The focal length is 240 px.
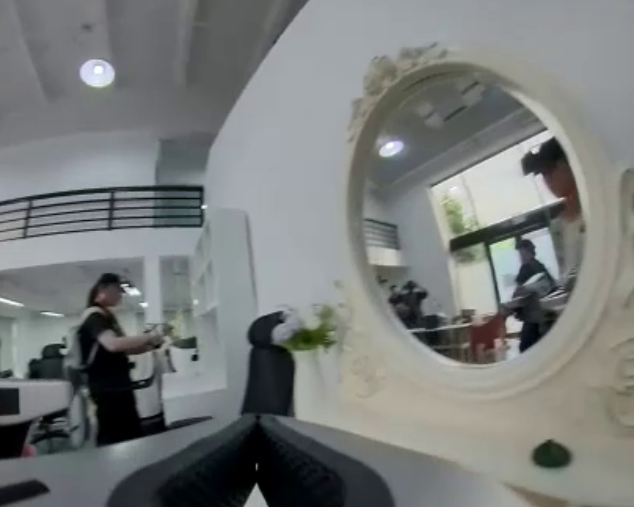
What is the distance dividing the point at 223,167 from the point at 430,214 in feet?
7.182

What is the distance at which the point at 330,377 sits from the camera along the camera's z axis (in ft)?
1.985

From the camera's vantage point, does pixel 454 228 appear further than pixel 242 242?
No

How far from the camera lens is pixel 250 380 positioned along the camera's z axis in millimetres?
1027

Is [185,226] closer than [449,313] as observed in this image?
No

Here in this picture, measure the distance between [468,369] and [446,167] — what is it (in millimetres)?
380

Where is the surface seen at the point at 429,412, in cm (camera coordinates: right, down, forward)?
(23.1, 28.8, 38.6)

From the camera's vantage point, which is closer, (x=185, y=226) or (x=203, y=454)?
(x=203, y=454)

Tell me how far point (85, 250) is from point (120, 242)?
1.733 ft

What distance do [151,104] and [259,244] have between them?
4.174m

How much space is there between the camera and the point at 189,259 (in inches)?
125.16

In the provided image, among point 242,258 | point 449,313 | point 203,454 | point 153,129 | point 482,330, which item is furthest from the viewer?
point 153,129

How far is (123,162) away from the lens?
3.163m

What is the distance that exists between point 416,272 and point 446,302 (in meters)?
0.093

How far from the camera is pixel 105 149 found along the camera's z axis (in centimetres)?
307.0

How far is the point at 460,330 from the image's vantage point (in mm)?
412

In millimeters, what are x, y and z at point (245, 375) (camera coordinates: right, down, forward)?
(-384, 682, 1162)

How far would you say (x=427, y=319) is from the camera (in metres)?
0.474

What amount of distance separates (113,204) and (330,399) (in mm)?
3988

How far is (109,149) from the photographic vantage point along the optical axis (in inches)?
122.10

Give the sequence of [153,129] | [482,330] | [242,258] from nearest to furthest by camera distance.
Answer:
[482,330] → [242,258] → [153,129]

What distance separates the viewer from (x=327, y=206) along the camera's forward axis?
78.2 centimetres

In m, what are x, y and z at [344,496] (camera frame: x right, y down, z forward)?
(0.011, 0.062, 0.043)
